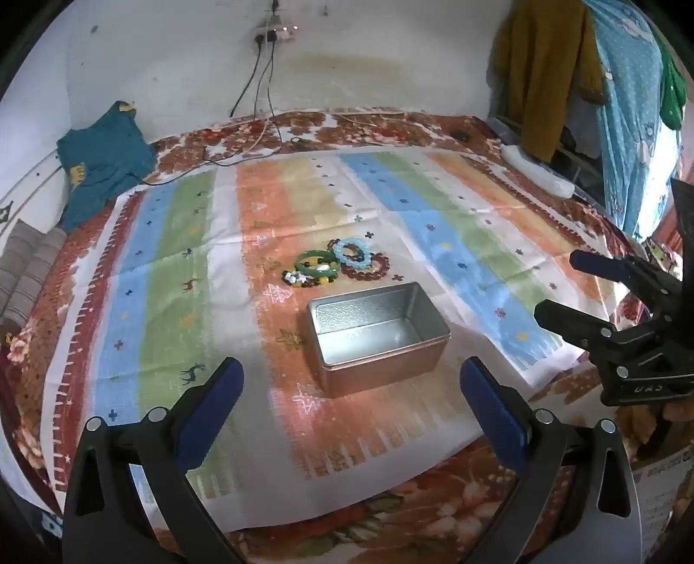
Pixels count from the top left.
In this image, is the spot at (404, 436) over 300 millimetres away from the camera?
no
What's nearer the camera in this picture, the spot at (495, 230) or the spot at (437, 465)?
The spot at (437, 465), I think.
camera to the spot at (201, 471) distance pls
Around 190 millimetres.
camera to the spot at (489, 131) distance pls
It's roughly 1056 millimetres from the lens.
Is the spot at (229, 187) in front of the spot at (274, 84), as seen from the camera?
yes
